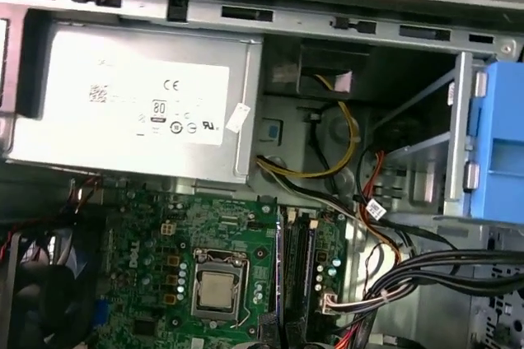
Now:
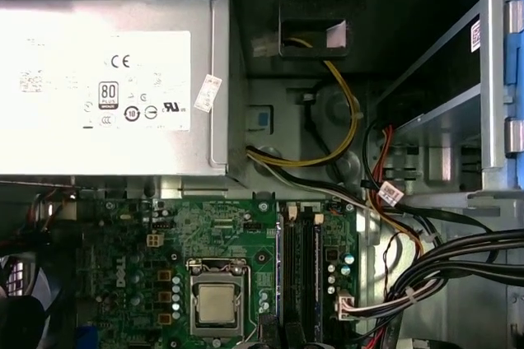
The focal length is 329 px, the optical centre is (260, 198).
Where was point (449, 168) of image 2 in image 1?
[431, 191]
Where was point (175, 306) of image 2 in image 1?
[180, 289]
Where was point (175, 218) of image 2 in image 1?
[188, 211]
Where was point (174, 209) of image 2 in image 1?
[187, 203]
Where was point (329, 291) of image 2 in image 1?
[317, 288]
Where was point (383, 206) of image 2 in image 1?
[370, 219]
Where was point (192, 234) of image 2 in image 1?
[200, 227]
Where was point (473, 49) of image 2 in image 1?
[449, 103]
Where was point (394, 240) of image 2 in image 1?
[376, 249]
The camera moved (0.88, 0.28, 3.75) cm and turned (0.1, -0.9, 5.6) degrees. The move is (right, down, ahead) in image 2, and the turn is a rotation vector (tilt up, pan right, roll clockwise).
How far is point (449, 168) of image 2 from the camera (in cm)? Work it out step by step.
Match in image 1: (431, 191)
Lens distortion: small
With the camera's turn undone = (431, 191) rotated by (-0.1, 0.9, -5.6) degrees = (436, 174)
Disparity in x = 436 - 449 = -13 px
Pixels from centre = 436 - 260 = 176 px
Depth = (focal length * move right - pixels from centre * move ahead) / disparity = (329 * 0.88 - 176 * 3.75) / (-13) = (289.52 - 660) / (-13) = -370.48 / (-13) = 28.5 cm
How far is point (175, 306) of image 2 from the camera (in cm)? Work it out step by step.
Match in image 1: (180, 289)
Lens distortion: small
With the camera's turn undone = (180, 289) rotated by (-0.1, 0.9, -5.6) degrees = (195, 296)
Disparity in x = 195 - 175 = 20 px
Pixels from centre = 195 - 260 = -65 px
Depth = (focal length * move right - pixels from centre * move ahead) / disparity = (329 * 0.88 - (-65) * 3.75) / 20 = (289.52 - (-243.75)) / 20 = 533.27 / 20 = 26.7 cm
